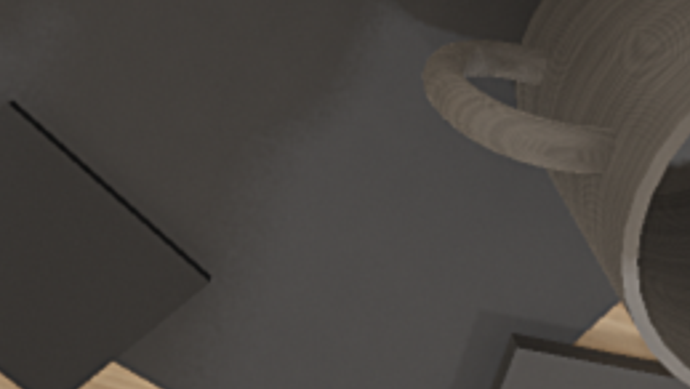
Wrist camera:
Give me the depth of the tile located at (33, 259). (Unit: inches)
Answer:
About 11.0 inches
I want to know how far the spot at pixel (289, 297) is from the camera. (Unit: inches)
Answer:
About 11.4 inches
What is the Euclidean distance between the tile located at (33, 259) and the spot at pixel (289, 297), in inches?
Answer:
About 3.7 inches
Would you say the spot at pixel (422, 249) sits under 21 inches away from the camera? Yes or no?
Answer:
Yes
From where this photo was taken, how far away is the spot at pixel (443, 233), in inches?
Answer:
About 11.0 inches
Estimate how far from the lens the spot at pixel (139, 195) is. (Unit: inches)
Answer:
About 10.7 inches
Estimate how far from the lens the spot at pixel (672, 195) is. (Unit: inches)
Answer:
About 10.5 inches
